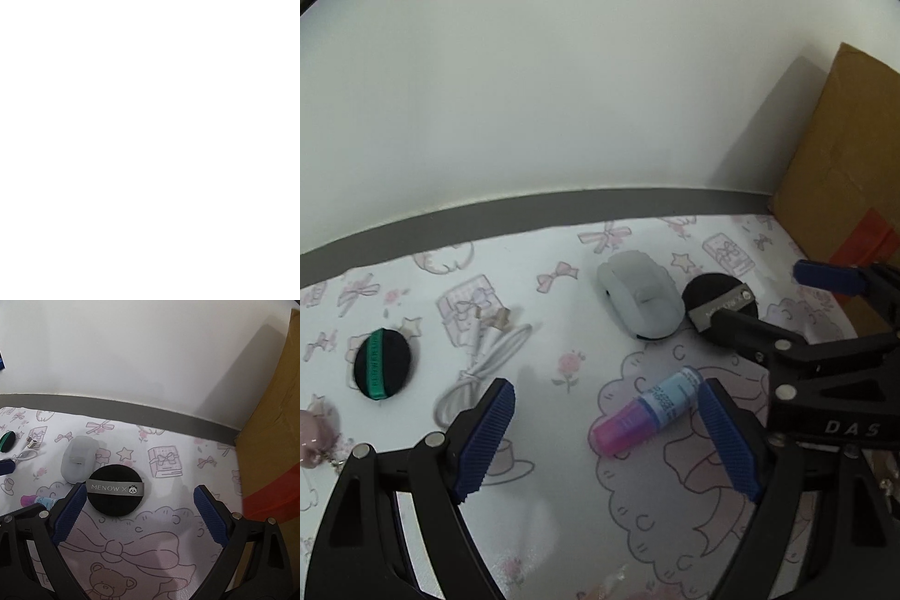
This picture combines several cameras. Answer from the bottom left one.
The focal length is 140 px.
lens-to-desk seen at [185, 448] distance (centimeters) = 18.0
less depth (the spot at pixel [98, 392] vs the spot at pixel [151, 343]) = spot at pixel [151, 343]
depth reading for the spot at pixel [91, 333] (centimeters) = 13.1
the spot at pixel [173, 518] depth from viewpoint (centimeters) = 12.9
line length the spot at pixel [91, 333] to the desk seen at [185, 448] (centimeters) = 20.2
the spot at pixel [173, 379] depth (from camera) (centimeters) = 17.8
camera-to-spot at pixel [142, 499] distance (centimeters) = 13.8
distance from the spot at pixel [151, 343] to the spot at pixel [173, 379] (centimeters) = 5.9
